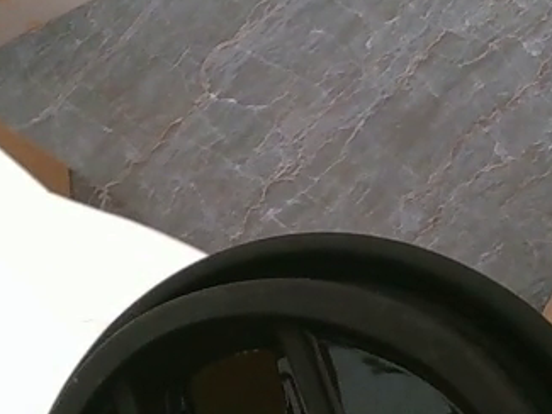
Query: Quick one: depth of the spot at pixel (143, 255)? Answer in centimeters. Tell me briefly.
Result: In camera coordinates, the spot at pixel (143, 255) has a depth of 17.0 cm.
Query: Range to the spot at pixel (175, 209)? Answer in centimeters. Tell me briefly.
Result: Seen from the camera, the spot at pixel (175, 209) lies at a depth of 23.6 cm.
Query: How far from the camera would you say the spot at pixel (87, 279) is? Answer in centimeters. Tell me briefly.
Result: The spot at pixel (87, 279) appears at a camera distance of 17.1 cm.
